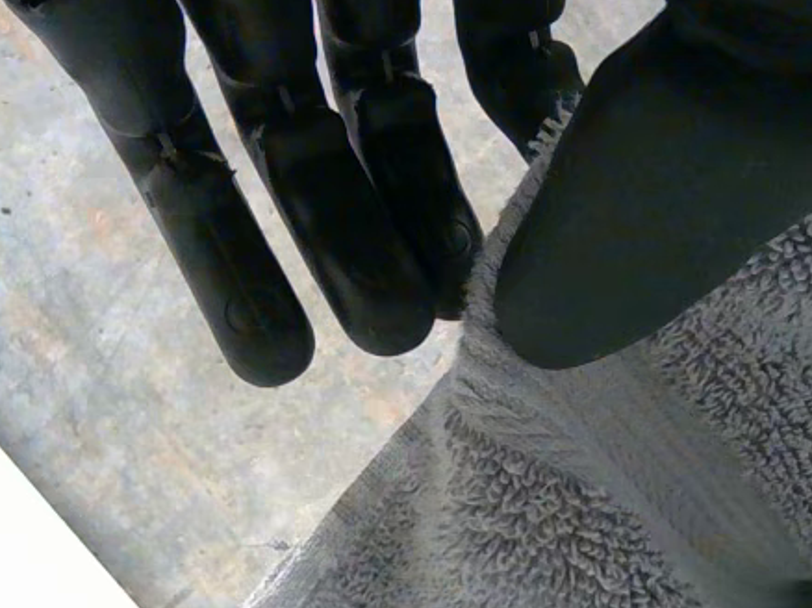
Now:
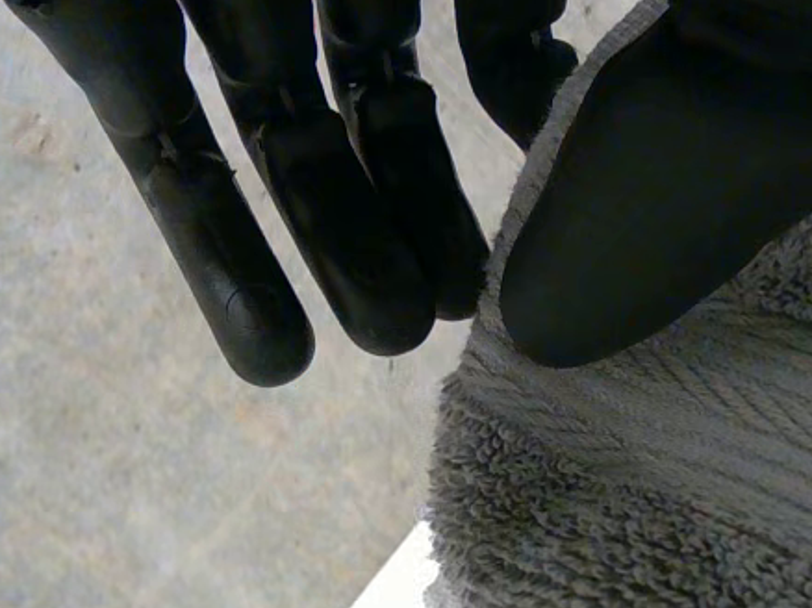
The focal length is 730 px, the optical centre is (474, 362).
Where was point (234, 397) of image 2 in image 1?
[366, 376]
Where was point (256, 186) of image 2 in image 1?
hidden
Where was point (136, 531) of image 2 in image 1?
[257, 480]
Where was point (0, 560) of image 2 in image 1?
[141, 481]
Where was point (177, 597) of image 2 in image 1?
[280, 549]
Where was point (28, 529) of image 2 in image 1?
[169, 459]
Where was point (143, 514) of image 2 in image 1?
[267, 466]
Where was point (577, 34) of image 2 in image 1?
hidden
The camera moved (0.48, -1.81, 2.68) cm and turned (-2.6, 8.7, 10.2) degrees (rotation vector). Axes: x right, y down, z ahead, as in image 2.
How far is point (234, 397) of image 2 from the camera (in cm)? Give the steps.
Same point in image 1: (366, 376)
Lens distortion: small
Corrected for the turn = (366, 376) rotated by (2.6, -8.7, -10.2) degrees = (251, 373)
Disparity in y = 373 − 397 = -24 px
Pixels from centre = 373 − 362 = 11 px
Depth = (focal length × move down − pixels from centre × move ahead) ÷ disparity = (730 × (-1.81) − 11 × 2.68) ÷ (-24) = (-1321.3 − 29.48) ÷ (-24) = -1350.78 ÷ (-24) = 56.3 cm
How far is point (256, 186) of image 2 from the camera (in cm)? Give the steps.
Same point in image 1: hidden, so can't triangulate
Estimated depth ≈ 56.2 cm
